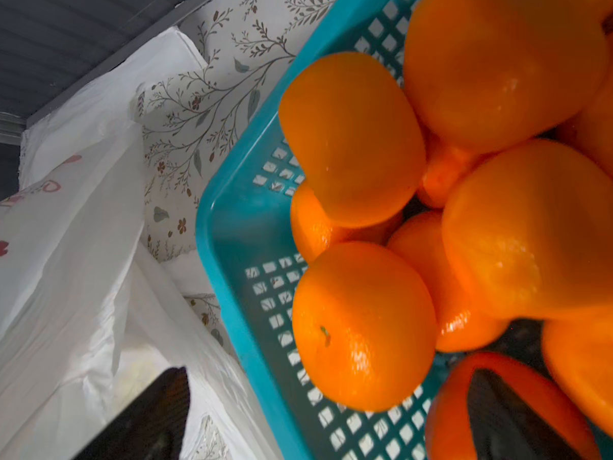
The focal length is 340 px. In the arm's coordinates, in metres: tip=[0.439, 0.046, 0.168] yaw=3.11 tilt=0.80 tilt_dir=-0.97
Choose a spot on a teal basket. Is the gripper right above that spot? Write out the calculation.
Teal basket: pixel (354, 455)
Spot straight below the gripper: (409, 340)
Offset right in the picture ≈ -0.037 m
Offset up in the picture ≈ -0.061 m
Picture right, in the arm's axes = (cos(yaw), sin(yaw)) = (cos(3.11), sin(3.11)) = (-1.000, 0.032)
Picture up, in the arm's axes = (-sin(yaw), cos(yaw)) = (-0.032, -1.000)
Move = offset right · picture right + offset up · picture up = -0.037 · (-1.000, 0.032) + (-0.061) · (-0.032, -1.000) = (0.039, 0.060) m
Target = tip + move = (0.439, 0.046) + (0.039, 0.060) = (0.478, 0.106) m
Distance to move = √(0.039² + 0.060²) = 0.072 m
Lined up (within 0.02 m)? 0.072 ≥ 0.02, so no
